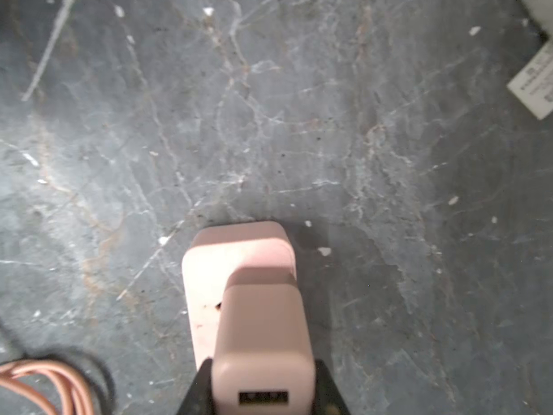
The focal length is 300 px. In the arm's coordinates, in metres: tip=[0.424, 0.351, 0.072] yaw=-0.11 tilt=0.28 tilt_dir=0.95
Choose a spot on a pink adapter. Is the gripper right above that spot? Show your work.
Pink adapter: pixel (263, 342)
Where the gripper would land: (270, 373)
Gap right in the picture ~ -0.004 m
Gap up in the picture ~ 0.023 m
Picture right, in the arm's axes = (cos(yaw), sin(yaw)) = (cos(-0.11), sin(-0.11)) = (0.994, -0.110)
Picture up, in the arm's axes = (-sin(yaw), cos(yaw)) = (0.110, 0.994)
Move = gap right * picture right + gap up * picture up = -0.004 * (0.994, -0.110) + 0.023 * (0.110, 0.994) = (-0.001, 0.023) m
New position = tip + move = (0.424, 0.351) + (-0.001, 0.023) = (0.423, 0.374) m
Distance to move = sqrt((-0.001)**2 + 0.023**2) = 0.023 m
Lined up (within 0.02 m)? 0.023 >= 0.02, so no
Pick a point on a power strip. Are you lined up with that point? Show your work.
Power strip: pixel (240, 248)
Where the gripper would land: (270, 373)
Gap right in the picture ~ -0.007 m
Gap up in the picture ~ 0.029 m
Picture right, in the arm's axes = (cos(yaw), sin(yaw)) = (cos(-0.11), sin(-0.11)) = (0.994, -0.110)
Picture up, in the arm's axes = (-sin(yaw), cos(yaw)) = (0.110, 0.994)
Move = gap right * picture right + gap up * picture up = -0.007 * (0.994, -0.110) + 0.029 * (0.110, 0.994) = (-0.004, 0.030) m
New position = tip + move = (0.424, 0.351) + (-0.004, 0.030) = (0.420, 0.381) m
Distance to move = sqrt((-0.004)**2 + 0.030**2) = 0.030 m
Lined up (within 0.02 m)? 0.030 >= 0.02, so no
